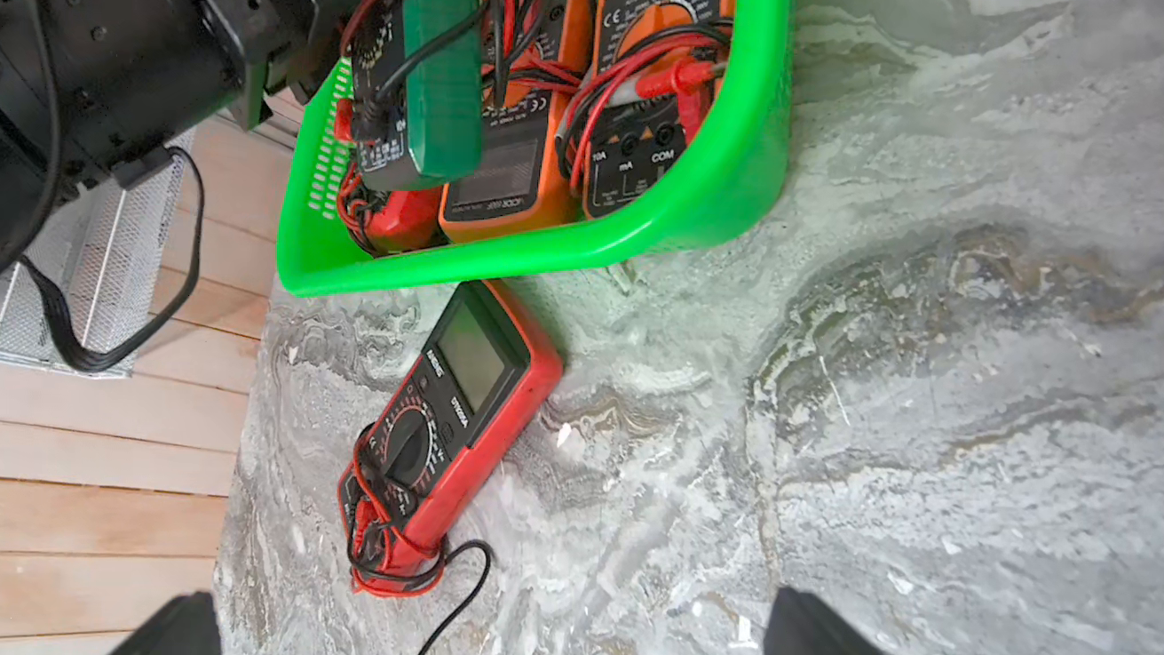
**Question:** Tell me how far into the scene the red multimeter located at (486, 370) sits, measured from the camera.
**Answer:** 34.1 centimetres

